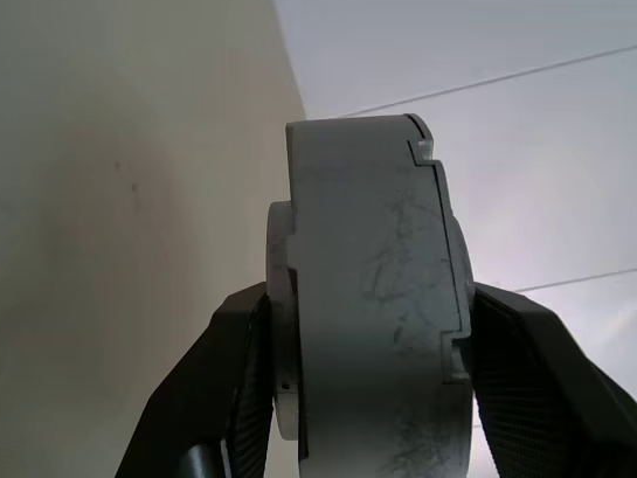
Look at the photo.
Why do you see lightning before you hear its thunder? Light travels much faster through air than sound does, so the flash arrives first.
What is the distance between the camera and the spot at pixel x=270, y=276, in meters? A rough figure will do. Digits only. 0.09
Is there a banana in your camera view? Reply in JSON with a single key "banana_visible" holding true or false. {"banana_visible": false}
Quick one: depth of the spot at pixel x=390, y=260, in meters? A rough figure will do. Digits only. 0.08
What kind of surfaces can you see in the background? There is a plain beige surface on the left and a pale, white-looking paneled surface with thin dark lines on the right.
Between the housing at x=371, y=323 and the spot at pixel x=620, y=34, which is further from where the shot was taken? spot at pixel x=620, y=34
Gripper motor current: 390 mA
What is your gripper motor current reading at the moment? 390 mA
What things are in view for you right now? I can see a scuffed grey casing-like part, two black gripper fingers, a beige surface and pale panels with dark seams.
